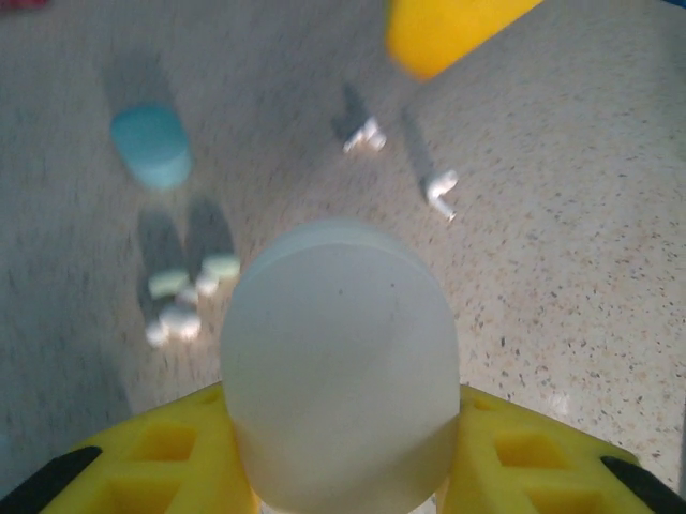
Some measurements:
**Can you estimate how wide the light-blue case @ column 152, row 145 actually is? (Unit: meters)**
around 0.041 m

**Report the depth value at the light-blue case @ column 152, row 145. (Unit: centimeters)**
around 24.9 cm

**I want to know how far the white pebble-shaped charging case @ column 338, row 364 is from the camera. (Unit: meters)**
around 0.064 m

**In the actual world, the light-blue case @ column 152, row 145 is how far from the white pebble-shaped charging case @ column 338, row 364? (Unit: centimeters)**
around 23.2 cm

